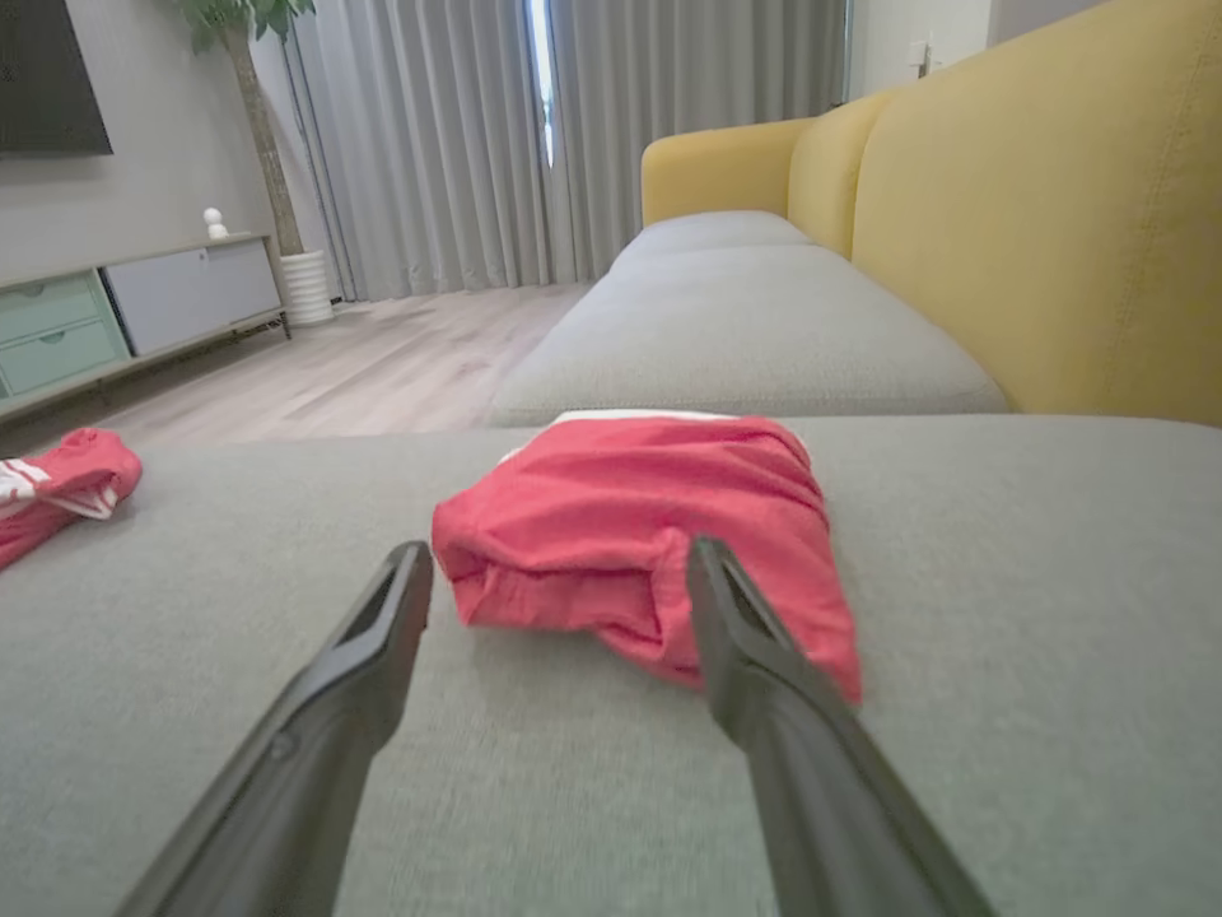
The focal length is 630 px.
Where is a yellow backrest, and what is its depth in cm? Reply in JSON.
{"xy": [1113, 186], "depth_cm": 49.4}
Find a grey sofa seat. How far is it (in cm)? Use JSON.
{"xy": [1101, 568], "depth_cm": 26.7}
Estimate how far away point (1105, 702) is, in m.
0.208
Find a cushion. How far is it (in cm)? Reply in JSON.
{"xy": [750, 329], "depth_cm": 74.5}
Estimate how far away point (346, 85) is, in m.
3.511
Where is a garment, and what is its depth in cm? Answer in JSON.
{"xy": [564, 539], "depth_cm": 25.0}
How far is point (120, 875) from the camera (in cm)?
20.0
